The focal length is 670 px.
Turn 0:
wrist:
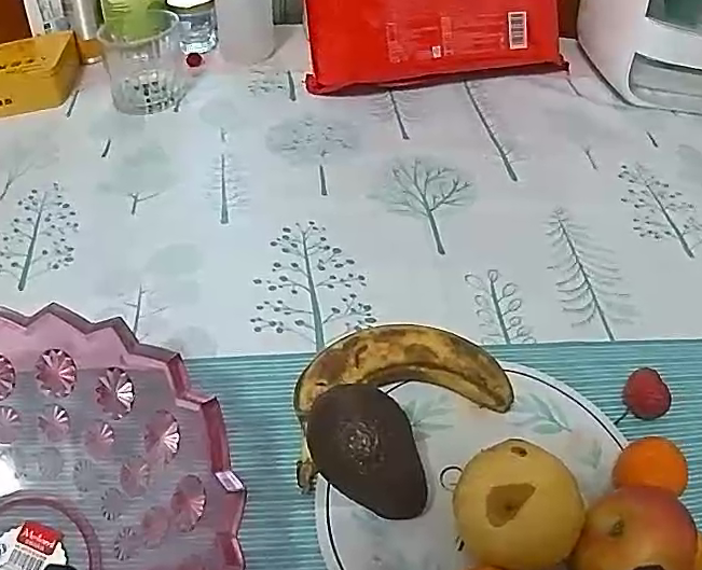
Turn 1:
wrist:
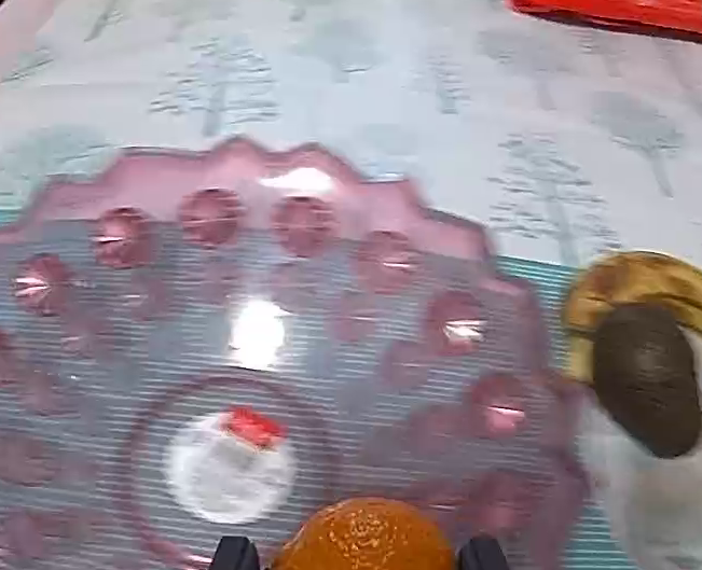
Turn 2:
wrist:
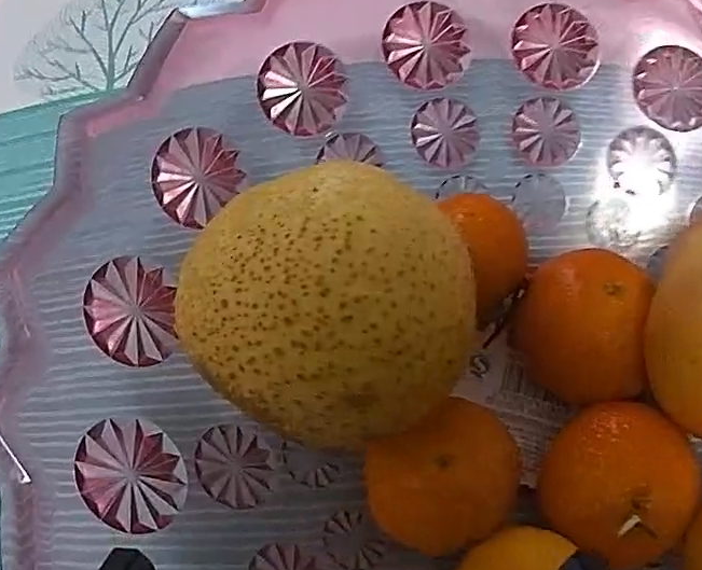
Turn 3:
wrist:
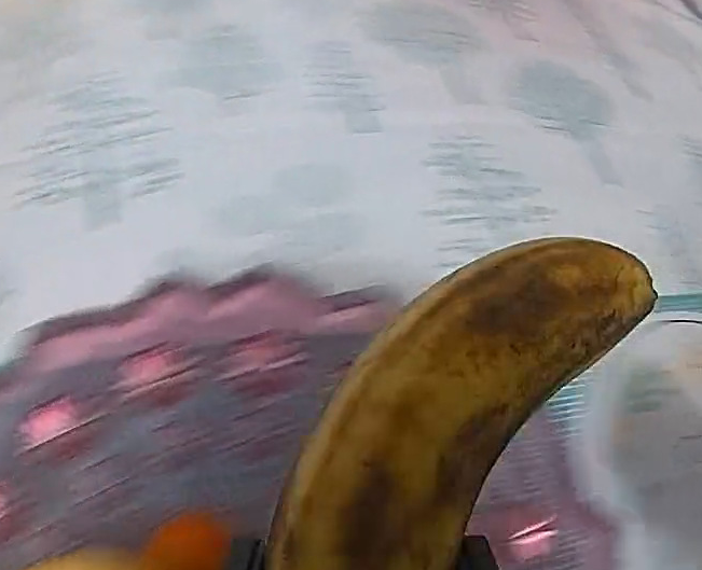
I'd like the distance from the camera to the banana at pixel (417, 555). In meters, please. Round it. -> 0.10 meters.
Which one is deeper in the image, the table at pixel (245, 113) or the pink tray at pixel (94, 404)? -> The table is farther.
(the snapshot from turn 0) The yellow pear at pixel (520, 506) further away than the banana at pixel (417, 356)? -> no
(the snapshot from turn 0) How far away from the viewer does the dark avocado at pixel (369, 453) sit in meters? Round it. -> 0.34 meters, roughly.
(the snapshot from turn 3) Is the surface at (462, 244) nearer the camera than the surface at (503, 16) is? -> yes
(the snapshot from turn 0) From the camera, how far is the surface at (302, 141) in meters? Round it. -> Around 0.60 meters.
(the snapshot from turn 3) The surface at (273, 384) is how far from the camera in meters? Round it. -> It's roughly 0.27 meters from the lens.
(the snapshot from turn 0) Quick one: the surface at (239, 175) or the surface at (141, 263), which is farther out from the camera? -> The surface at (239, 175), by depth.
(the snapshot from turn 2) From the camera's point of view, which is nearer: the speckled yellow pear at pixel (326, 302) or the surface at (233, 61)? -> The speckled yellow pear at pixel (326, 302) is in front.
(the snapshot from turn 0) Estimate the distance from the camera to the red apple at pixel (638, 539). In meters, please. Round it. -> It's roughly 0.29 meters from the lens.
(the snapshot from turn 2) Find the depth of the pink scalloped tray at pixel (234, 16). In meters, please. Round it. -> It's 0.18 meters away.
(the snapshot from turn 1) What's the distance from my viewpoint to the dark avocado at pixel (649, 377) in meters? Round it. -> Maybe 0.29 meters.
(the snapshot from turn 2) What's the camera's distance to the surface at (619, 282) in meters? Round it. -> Its depth is about 0.17 meters.
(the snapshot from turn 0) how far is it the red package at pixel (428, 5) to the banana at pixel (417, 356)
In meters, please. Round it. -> Estimated: 0.39 meters.
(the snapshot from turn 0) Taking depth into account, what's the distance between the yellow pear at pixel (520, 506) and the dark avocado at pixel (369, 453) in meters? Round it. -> approx 0.08 meters
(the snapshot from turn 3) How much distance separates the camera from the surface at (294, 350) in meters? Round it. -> Approximately 0.27 meters.
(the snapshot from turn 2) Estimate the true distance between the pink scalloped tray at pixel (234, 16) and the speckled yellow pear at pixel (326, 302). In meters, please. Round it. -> I get 0.11 meters.
